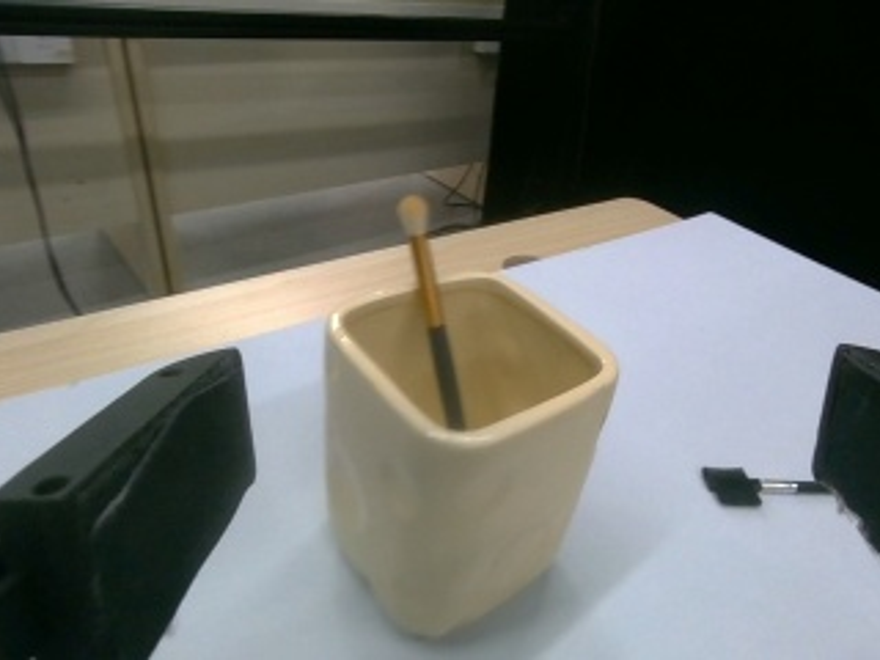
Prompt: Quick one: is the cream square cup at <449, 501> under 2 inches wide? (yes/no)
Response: No

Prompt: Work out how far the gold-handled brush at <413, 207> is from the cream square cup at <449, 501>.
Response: The distance is about 4.1 inches.

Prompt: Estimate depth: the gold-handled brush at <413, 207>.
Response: Its depth is about 8.6 inches.

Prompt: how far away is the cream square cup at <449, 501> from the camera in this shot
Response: Close to 6.9 inches.

